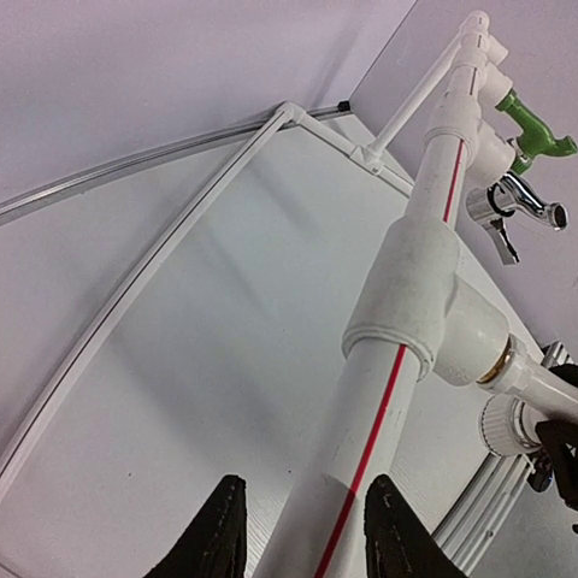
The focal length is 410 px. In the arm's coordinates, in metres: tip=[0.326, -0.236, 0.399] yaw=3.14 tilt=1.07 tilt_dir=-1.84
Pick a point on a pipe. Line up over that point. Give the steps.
Pipe: pixel (317, 538)
Going straight down, the gripper lands at: (293, 491)
Offset right in the image ≈ 0.004 m
Offset up in the image ≈ -0.013 m
Image right, in the arm's axes = (cos(yaw), sin(yaw)) = (cos(3.14), sin(3.14)) = (-1.000, 0.002)
Image up, in the arm's axes = (-sin(yaw), cos(yaw)) = (-0.002, -1.000)
Move = offset right × image right + offset up × image up = 0.004 × (-1.000, 0.002) + (-0.013) × (-0.002, -1.000) = (-0.004, 0.013) m
New position = tip + move = (0.326, -0.236) + (-0.004, 0.013) = (0.322, -0.223) m
Length of the move = √((-0.004)² + 0.013²) = 0.014 m
Lined up to begin with (within 0.02 m)? 0.014 < 0.02, so yes
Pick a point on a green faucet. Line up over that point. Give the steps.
Green faucet: pixel (536, 141)
Going straight down, the gripper lands at: (293, 491)
Offset right in the image ≈ 0.256 m
Offset up in the image ≈ 0.305 m
Image right, in the arm's axes = (cos(yaw), sin(yaw)) = (cos(3.14), sin(3.14)) = (-1.000, 0.002)
Image up, in the arm's axes = (-sin(yaw), cos(yaw)) = (-0.002, -1.000)
Move = offset right × image right + offset up × image up = 0.256 × (-1.000, 0.002) + 0.305 × (-0.002, -1.000) = (-0.257, -0.304) m
New position = tip + move = (0.326, -0.236) + (-0.257, -0.304) = (0.069, -0.540) m
Length of the move = √((-0.257)² + (-0.304)²) = 0.398 m
Lined up to begin with (within 0.02 m)? 0.398 ≥ 0.02, so no
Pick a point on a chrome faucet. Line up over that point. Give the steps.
Chrome faucet: pixel (491, 205)
Going straight down, the gripper lands at: (293, 491)
Offset right in the image ≈ 0.166 m
Offset up in the image ≈ 0.195 m
Image right, in the arm's axes = (cos(yaw), sin(yaw)) = (cos(3.14), sin(3.14)) = (-1.000, 0.002)
Image up, in the arm's axes = (-sin(yaw), cos(yaw)) = (-0.002, -1.000)
Move = offset right × image right + offset up × image up = 0.166 × (-1.000, 0.002) + 0.195 × (-0.002, -1.000) = (-0.166, -0.195) m
New position = tip + move = (0.326, -0.236) + (-0.166, -0.195) = (0.160, -0.431) m
Length of the move = √((-0.166)² + (-0.195)²) = 0.256 m
Lined up to begin with (within 0.02 m)? 0.256 ≥ 0.02, so no
